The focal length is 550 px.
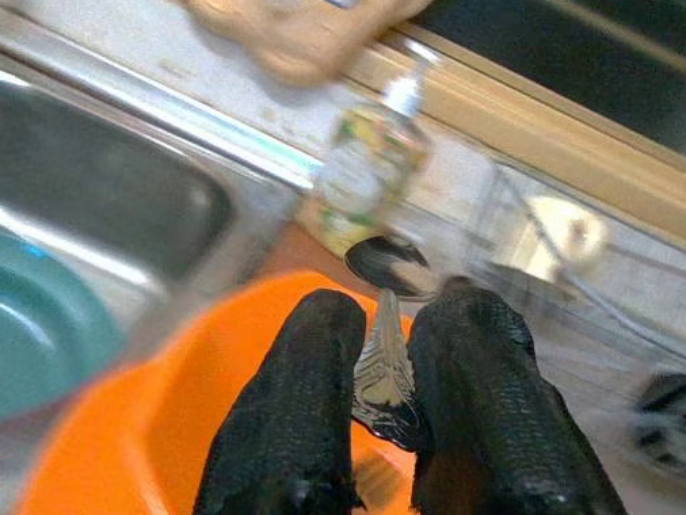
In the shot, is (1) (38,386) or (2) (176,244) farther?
(2) (176,244)

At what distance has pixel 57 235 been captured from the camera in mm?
531

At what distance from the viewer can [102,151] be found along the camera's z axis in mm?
518

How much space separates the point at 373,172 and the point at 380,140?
0.087ft

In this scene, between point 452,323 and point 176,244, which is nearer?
point 452,323

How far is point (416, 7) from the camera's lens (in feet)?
1.738

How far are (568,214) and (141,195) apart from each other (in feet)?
1.279

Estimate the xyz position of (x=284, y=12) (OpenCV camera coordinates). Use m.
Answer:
(-0.056, -0.233, 0.518)

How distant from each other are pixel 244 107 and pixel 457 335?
0.541m

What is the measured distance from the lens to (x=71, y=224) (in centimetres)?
53.5

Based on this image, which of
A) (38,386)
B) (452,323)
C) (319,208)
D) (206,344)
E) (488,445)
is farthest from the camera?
(319,208)

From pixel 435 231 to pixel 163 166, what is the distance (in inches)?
10.79

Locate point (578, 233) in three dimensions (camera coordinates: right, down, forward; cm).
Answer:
(19.4, -1.9, 45.0)

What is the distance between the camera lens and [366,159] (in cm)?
44.3

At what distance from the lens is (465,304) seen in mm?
87

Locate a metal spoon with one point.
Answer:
(384, 331)

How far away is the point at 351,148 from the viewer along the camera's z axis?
45.0 centimetres

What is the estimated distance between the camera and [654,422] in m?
0.367
